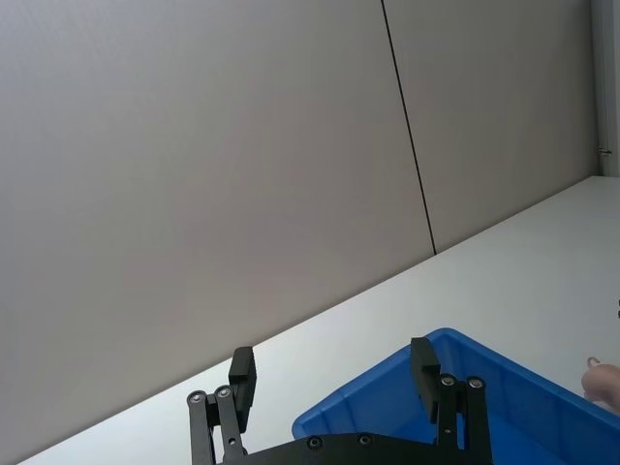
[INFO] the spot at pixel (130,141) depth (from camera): 19.7 in
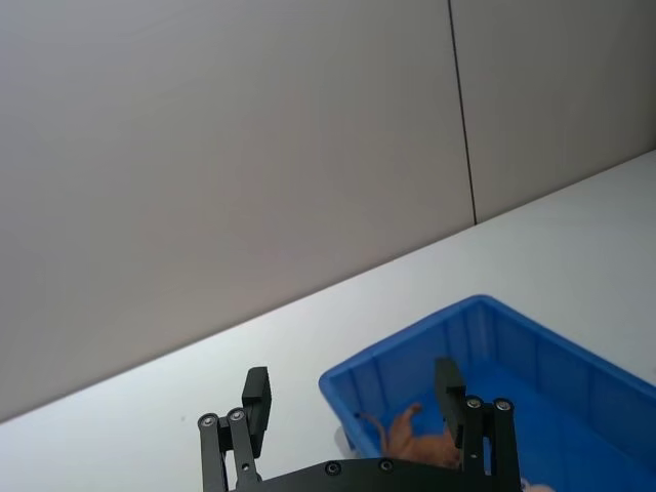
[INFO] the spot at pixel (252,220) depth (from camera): 22.6 in
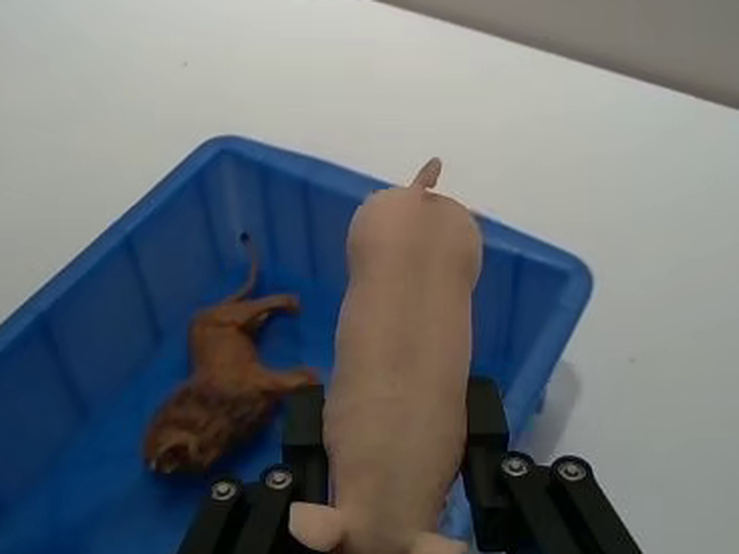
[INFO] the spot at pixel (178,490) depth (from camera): 12.1 in
